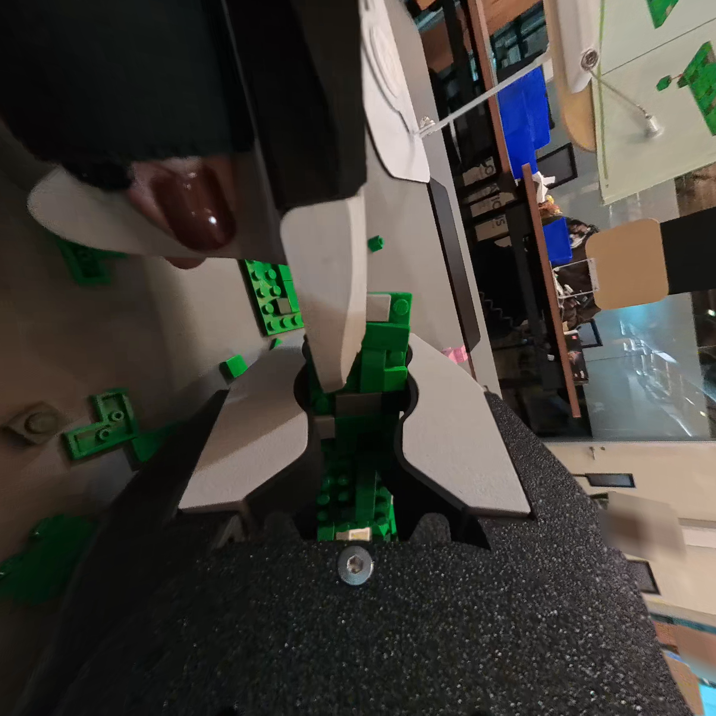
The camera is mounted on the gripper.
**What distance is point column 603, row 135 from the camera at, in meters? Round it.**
0.27 meters.

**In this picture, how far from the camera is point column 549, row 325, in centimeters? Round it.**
151 centimeters.

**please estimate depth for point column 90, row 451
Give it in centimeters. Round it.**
8 centimeters.

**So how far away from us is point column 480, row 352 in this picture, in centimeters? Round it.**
50 centimeters.

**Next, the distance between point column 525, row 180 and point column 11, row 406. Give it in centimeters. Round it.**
173 centimeters.

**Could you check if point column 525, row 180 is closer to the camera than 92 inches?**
Yes.

